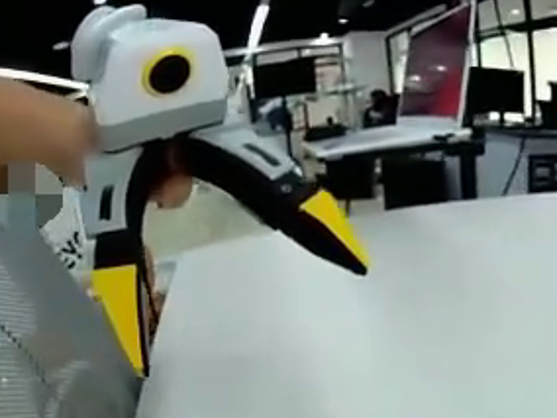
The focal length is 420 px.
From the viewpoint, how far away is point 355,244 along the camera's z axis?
0.665ft

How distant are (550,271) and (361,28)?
4930 mm

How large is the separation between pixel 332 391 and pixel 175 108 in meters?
0.194

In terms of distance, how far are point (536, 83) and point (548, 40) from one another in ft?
1.428

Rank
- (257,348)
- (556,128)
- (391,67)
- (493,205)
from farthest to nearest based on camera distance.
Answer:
1. (391,67)
2. (556,128)
3. (493,205)
4. (257,348)

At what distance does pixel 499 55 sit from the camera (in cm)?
345.1

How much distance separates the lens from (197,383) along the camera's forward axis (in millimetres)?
275

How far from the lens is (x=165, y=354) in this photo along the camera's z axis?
1.062 ft

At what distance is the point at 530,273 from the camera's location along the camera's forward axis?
1.124 ft

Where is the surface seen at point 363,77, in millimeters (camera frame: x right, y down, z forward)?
(929, -1589, 4702)

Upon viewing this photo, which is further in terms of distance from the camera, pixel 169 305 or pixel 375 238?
pixel 375 238

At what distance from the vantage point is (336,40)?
4708 millimetres

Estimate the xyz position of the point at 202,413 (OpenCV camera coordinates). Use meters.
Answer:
(-0.053, 0.127, 0.242)

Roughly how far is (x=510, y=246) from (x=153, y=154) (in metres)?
0.379

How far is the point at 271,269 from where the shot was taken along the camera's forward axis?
18.05 inches

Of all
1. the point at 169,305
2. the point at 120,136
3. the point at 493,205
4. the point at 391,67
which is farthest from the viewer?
the point at 391,67

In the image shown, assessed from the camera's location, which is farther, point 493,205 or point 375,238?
point 493,205

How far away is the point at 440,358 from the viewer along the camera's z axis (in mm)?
249

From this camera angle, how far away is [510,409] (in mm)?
187

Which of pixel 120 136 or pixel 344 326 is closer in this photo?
pixel 120 136

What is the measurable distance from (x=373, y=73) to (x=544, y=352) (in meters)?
4.889

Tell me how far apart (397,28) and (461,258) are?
491.6 cm

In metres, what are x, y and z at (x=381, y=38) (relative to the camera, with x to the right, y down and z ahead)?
(1.120, -2.123, 4.659)
